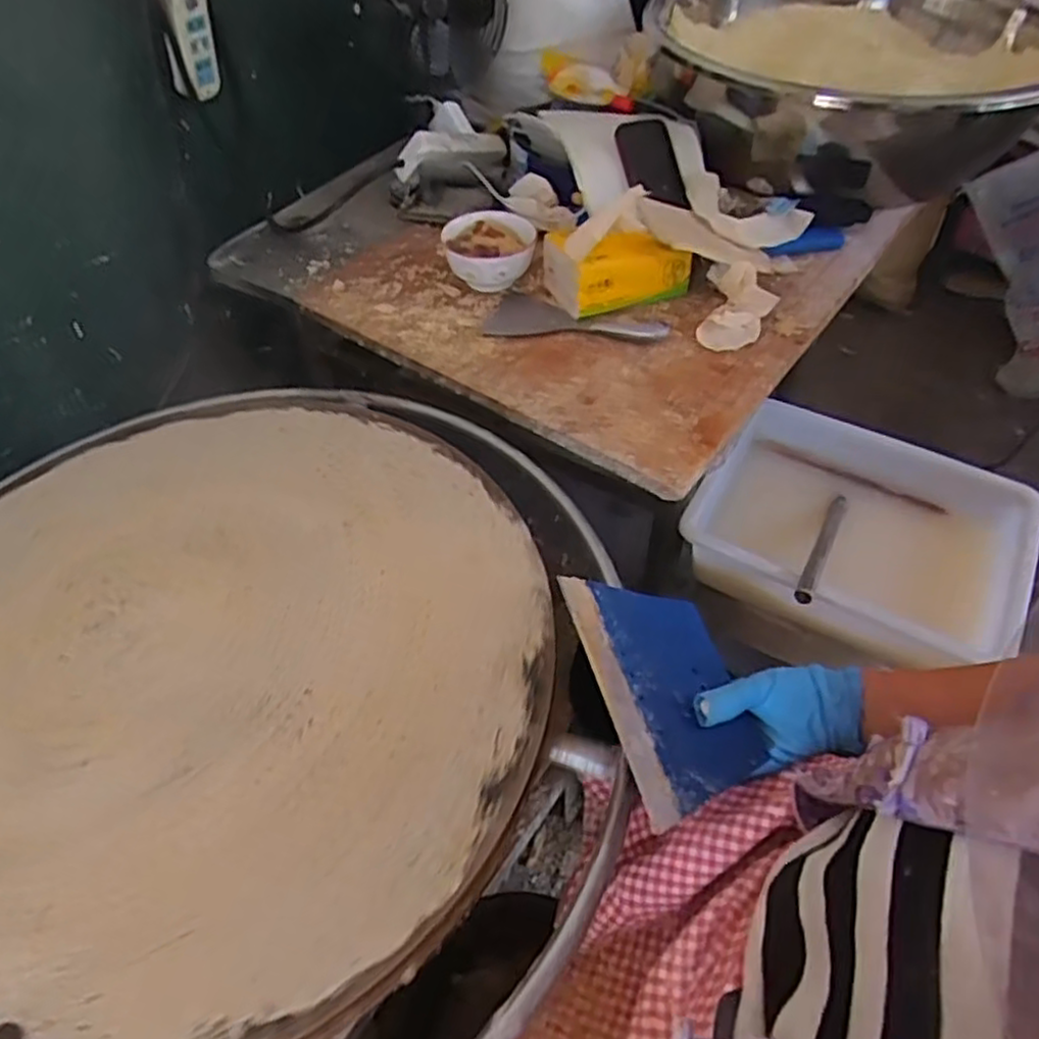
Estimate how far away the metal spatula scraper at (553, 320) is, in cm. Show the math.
Edges: (484, 321), (669, 327)
True span ≈ 22.7 cm
Span in the image = √((669 - 484)² + (327 - 321)²) = 185 px
Focal length ≈ 720 px
Depth = focal length × true span / span in the image = 720 × 22.7 / 185 = 88.3 cm
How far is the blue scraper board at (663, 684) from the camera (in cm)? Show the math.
Edges: (573, 577), (670, 828)
True span ≈ 20.4 cm
Span in the image = √((670 - 573)² + (828 - 577)²) = 269 px
Depth = focal length × true span / span in the image = 720 × 20.4 / 269 = 54.6 cm
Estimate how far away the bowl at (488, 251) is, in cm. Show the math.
Edges: (440, 239), (537, 239)
True span ≈ 12.5 cm
Span in the image = 537 - 440 = 97 px
Depth = focal length × true span / span in the image = 720 × 12.5 / 97 = 92.8 cm
